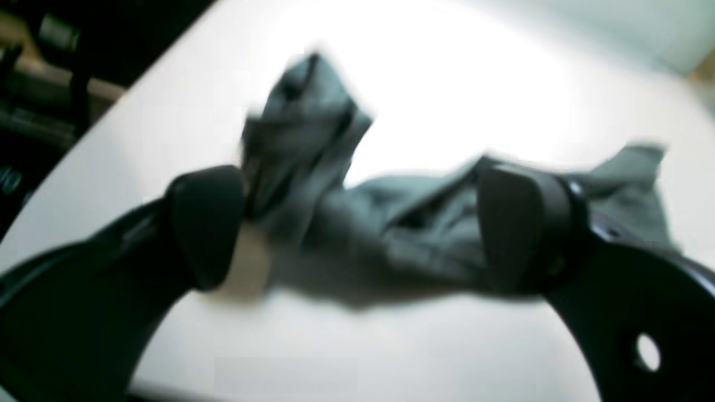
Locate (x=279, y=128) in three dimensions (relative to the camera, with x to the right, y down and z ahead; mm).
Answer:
(-55, -49, 199)

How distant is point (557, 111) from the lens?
473 mm

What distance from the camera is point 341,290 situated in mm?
259

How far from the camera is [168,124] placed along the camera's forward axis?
31.1cm

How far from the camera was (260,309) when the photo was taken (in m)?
0.238

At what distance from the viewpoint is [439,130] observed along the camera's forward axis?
0.393 m

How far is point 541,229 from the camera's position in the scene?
65 mm

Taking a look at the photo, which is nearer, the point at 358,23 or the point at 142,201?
the point at 142,201

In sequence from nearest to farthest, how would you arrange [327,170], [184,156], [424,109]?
[327,170] < [184,156] < [424,109]

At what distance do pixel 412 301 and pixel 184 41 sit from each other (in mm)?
412

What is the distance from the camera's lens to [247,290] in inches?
9.60

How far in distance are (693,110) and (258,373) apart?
2.882ft

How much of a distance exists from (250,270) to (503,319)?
228mm

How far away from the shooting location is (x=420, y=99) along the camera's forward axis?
0.416 meters

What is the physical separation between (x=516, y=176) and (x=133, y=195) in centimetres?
30.7

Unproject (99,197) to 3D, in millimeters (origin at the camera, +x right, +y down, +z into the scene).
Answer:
(-227, -5, 258)

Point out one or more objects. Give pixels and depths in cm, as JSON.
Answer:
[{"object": "t-shirt", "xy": [313, 139], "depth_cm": 20.3}]

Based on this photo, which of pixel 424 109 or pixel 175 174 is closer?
pixel 175 174
